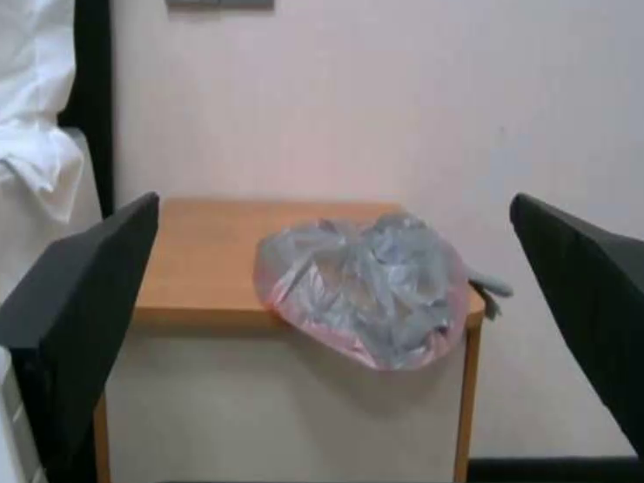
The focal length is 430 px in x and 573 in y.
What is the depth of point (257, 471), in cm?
44.1
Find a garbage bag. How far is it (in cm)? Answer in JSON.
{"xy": [378, 291], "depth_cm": 39.5}
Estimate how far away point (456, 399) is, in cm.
43.3
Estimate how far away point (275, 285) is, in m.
0.40
